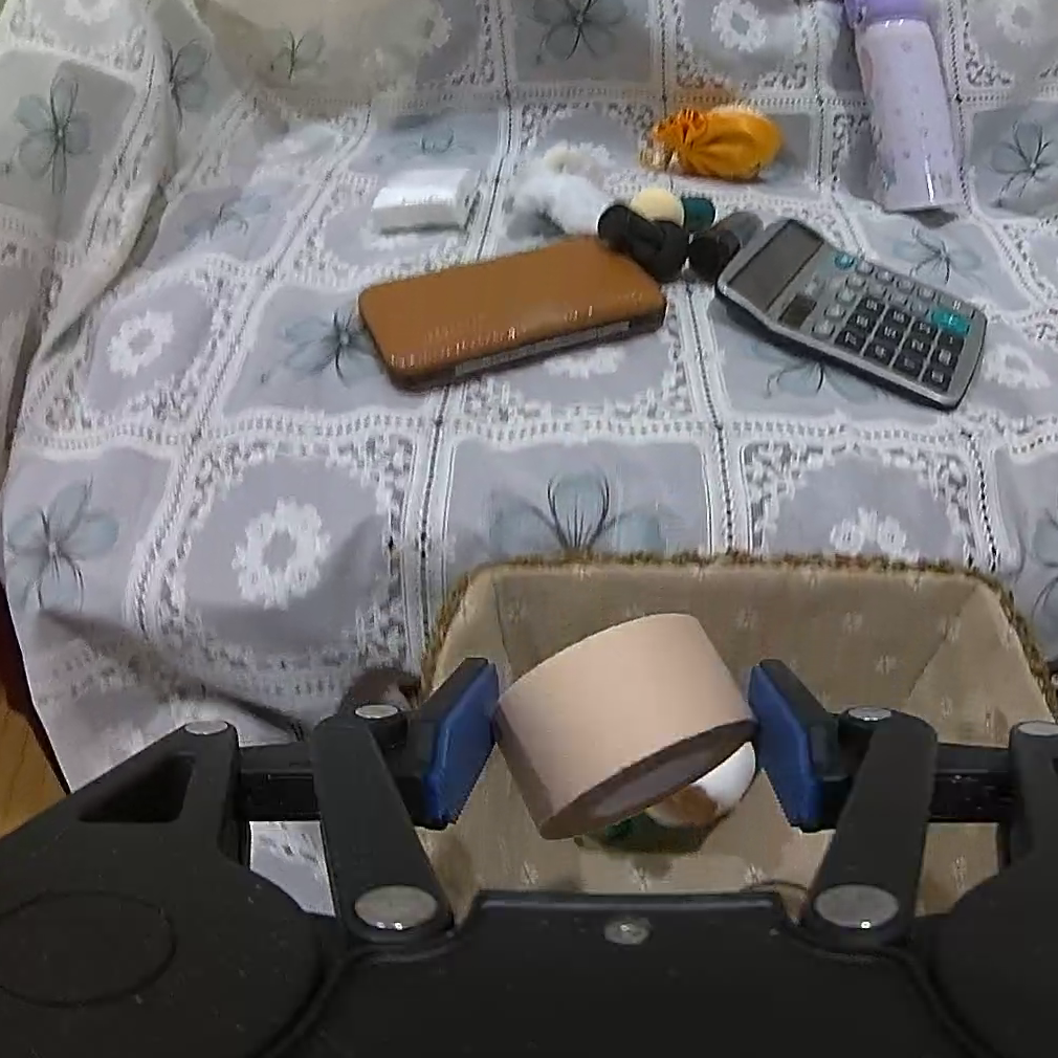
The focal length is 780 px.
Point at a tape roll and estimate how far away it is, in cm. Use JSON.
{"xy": [627, 734], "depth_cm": 12.3}
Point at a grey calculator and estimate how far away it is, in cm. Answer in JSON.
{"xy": [852, 312], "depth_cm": 41.2}
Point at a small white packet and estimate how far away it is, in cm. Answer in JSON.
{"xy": [420, 198], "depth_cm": 44.6}
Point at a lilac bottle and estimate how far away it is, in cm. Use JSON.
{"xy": [900, 93], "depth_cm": 49.1}
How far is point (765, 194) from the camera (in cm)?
53.8
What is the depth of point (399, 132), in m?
0.564
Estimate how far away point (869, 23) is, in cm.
48.1
